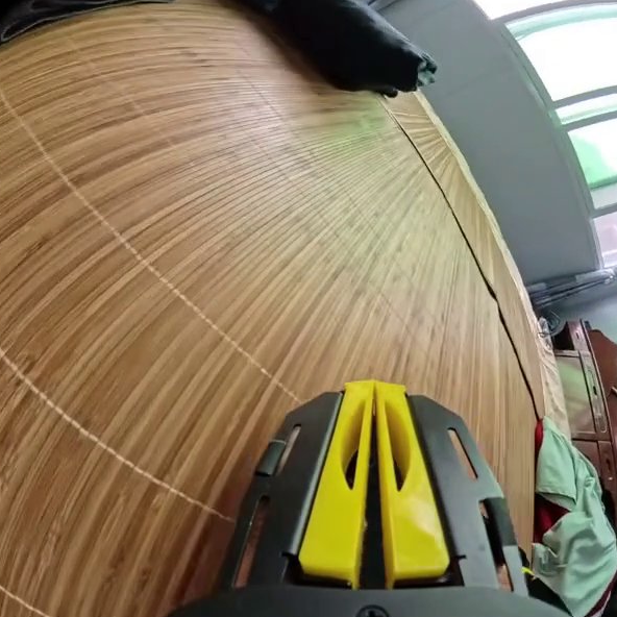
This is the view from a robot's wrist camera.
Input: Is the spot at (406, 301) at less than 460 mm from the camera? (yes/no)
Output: yes
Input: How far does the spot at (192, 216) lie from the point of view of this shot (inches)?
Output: 5.6 in
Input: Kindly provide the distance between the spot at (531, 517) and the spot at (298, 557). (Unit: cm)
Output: 69.1 cm
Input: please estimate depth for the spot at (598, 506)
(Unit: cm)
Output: 36.1 cm
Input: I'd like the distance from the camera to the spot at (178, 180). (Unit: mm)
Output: 145 mm
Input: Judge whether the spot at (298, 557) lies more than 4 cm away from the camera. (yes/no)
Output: yes
